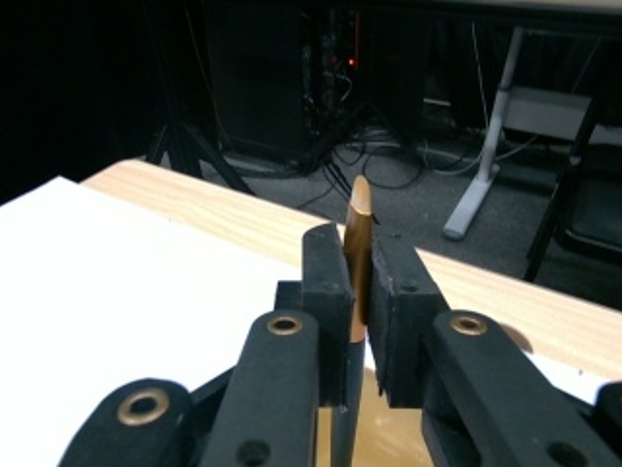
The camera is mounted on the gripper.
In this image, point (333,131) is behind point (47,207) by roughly one hundred thirty-six centimetres.
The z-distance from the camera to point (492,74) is one hundred sixty-four centimetres.
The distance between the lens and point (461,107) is one hundred eighty-eight centimetres.
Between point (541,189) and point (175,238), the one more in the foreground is point (175,238).
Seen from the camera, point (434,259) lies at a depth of forty-three centimetres.
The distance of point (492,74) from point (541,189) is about forty-nine centimetres.
